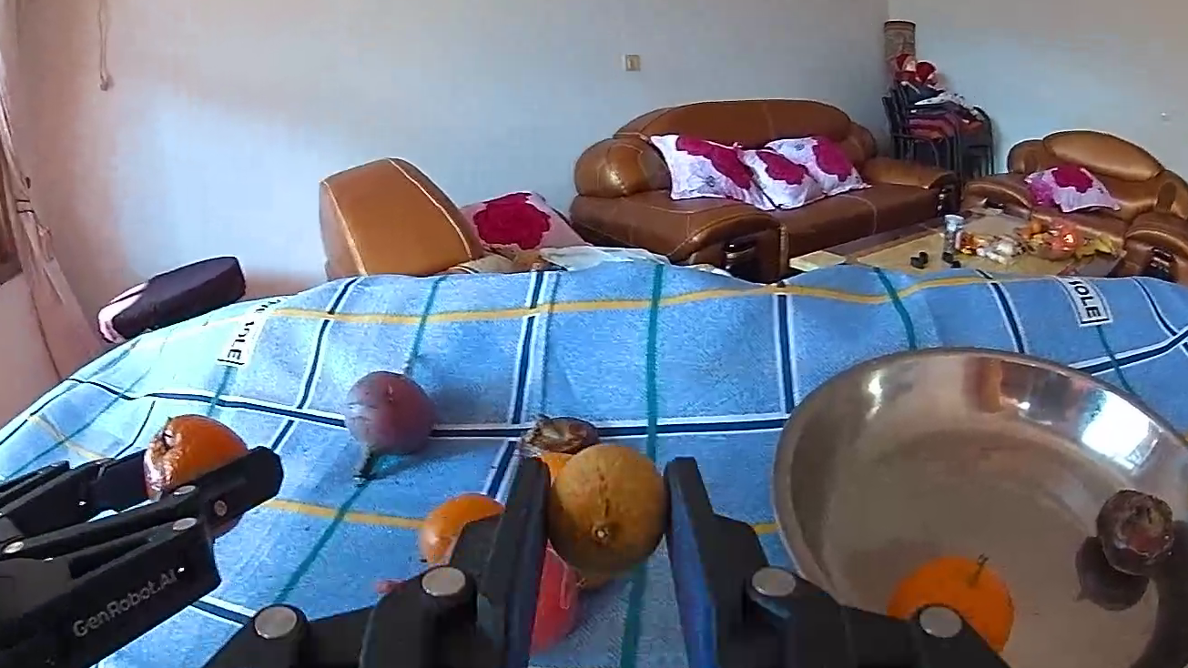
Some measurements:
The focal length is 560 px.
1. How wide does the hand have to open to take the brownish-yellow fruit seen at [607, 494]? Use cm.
Probably around 2.7 centimeters.
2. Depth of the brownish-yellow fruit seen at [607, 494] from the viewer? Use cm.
Looks like 10.7 centimeters.
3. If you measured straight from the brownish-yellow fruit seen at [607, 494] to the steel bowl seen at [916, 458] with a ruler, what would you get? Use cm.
Around 22.0 centimeters, point to point.
